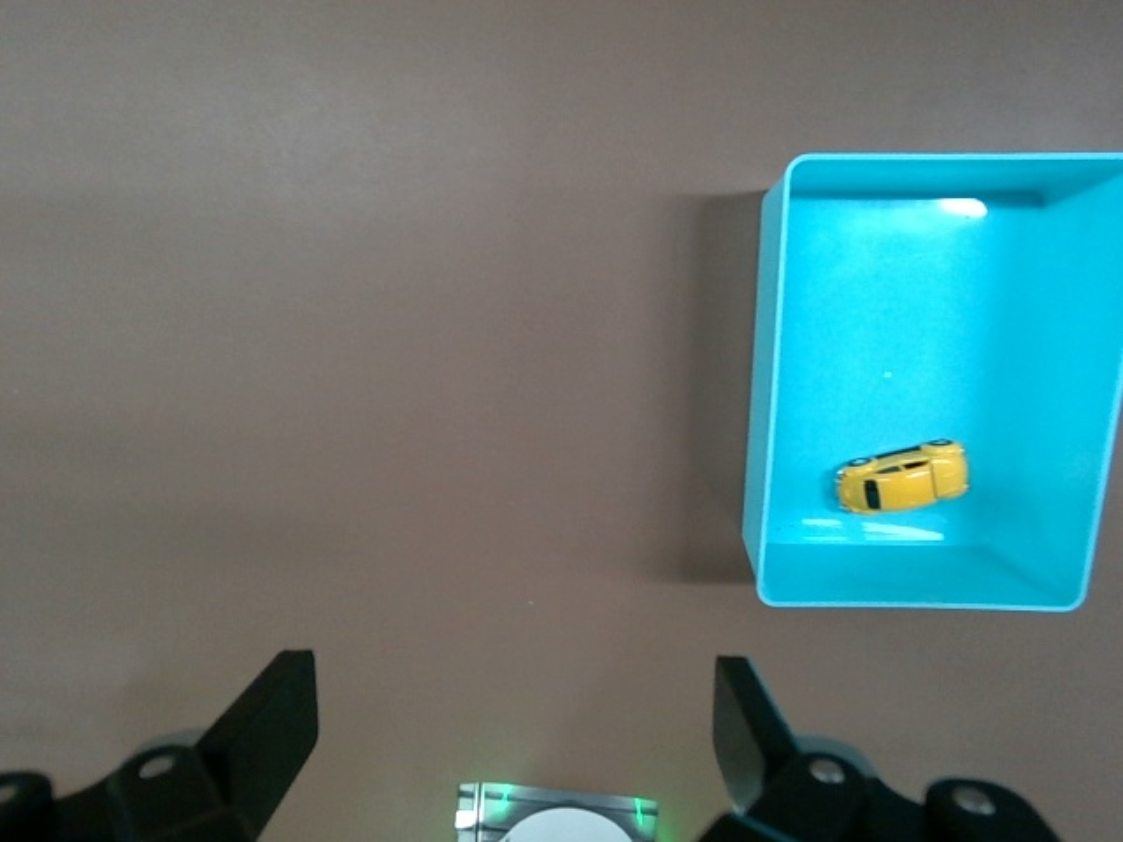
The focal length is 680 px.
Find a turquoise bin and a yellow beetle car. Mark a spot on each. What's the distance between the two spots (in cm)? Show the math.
Turquoise bin: pixel (941, 290), depth ≈ 54.6 cm
Yellow beetle car: pixel (909, 478), depth ≈ 54.1 cm
Gap in the image plane ≈ 15.4 cm
Depth gap = 54.6 - 54.1 = 0.5 cm
Total distance = √(gap in the image plane² + depth gap²) = √(15.4² + 0.5²) = 15.4 cm
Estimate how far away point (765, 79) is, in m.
0.521
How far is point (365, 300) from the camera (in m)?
0.571
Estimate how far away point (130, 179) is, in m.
0.558
